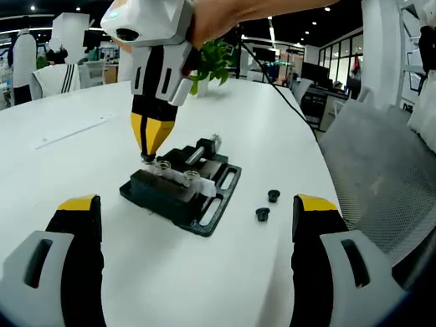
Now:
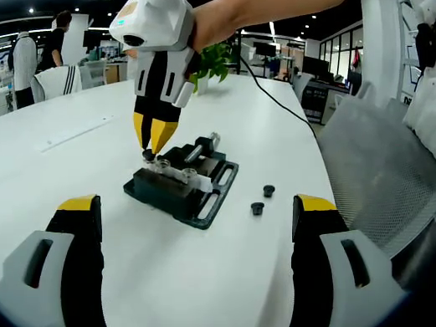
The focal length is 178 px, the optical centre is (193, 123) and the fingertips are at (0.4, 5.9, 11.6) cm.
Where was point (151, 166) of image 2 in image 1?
[149, 167]
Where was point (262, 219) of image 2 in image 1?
[267, 226]
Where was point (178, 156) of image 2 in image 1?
[179, 158]
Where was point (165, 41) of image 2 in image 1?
[161, 34]
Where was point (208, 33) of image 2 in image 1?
[207, 27]
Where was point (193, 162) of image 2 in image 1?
[195, 165]
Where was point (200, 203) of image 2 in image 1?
[202, 208]
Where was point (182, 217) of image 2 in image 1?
[183, 223]
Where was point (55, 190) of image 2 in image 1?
[50, 189]
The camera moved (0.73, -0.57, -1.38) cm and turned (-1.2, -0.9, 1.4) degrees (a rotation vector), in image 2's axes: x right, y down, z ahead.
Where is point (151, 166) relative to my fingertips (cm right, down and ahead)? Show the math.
Match in image 1: (149, 167)
Lens distortion: small
Without the rotation = (149, 167) rotated by (1.2, 0.9, -1.4) degrees = (153, 164)
Disparity in x = 153 - 151 = 2 px, too small to triangulate
Depth by eye ≈ 22.9 cm
Right of the camera ≈ -5.6 cm
Down from the camera ≈ 5.7 cm
From the fingertips = (right, down, depth) - fingertips = (-5.6, 5.7, 22.9) - (0.4, 5.9, 11.6) = (-6.0, -0.2, 11.3) cm
Would the fingertips close on that exact spot? no
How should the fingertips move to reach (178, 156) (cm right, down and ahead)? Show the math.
Match in image 1: (179, 158)
Lens distortion: small
Without the rotation = (179, 158) rotated by (1.2, 0.9, -1.4) degrees = (183, 154)
Disparity in x = 183 - 178 = 5 px, too small to triangulate
Depth by eye ≈ 30.6 cm
Right of the camera = (x - centre x) × depth / focal length = (178 - 193) × 30.6 / 178 = -2.6 cm
Down from the camera = (y - centre y) × depth / focal length = (156 - 123) × 30.6 / 178 = 5.7 cm
From the fingertips = (right, down, depth) - fingertips = (-2.6, 5.7, 30.6) - (0.4, 5.9, 11.6) = (-3.0, -0.2, 19.0) cm
Would the fingertips close on that exact spot? no
